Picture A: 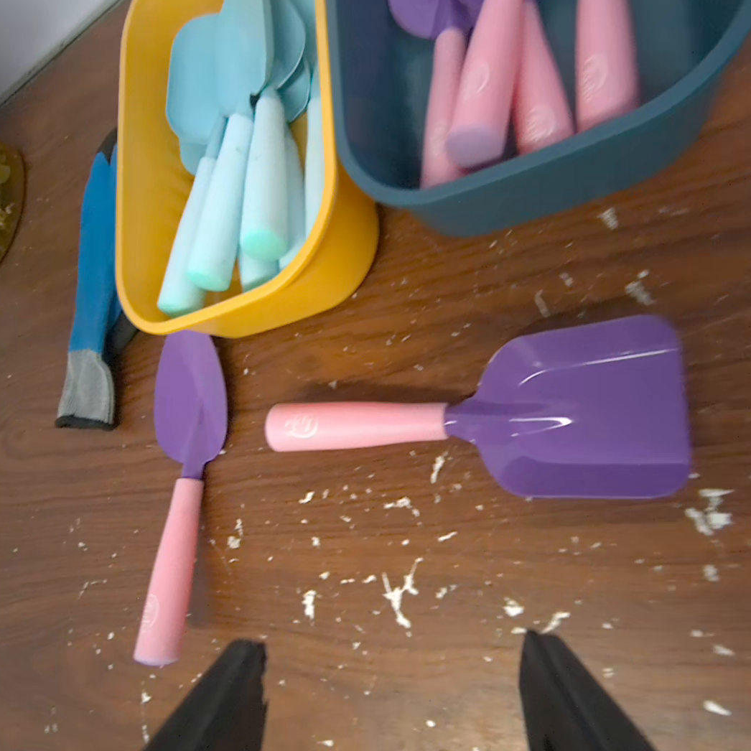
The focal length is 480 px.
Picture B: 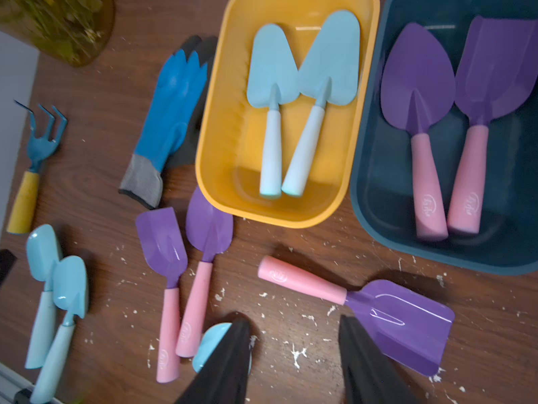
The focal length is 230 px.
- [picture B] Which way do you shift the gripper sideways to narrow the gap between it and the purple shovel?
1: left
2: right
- 2
